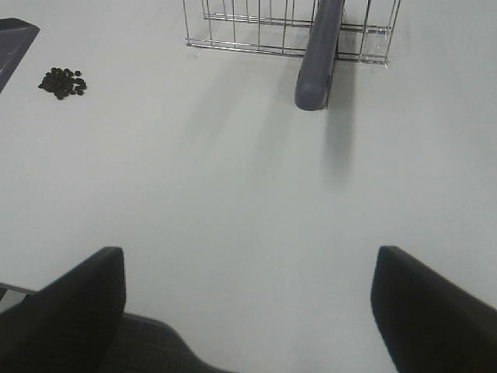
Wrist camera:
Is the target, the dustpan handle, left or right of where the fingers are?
Right.
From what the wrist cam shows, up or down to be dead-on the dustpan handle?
Up.
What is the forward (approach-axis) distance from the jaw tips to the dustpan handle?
0.233 m.
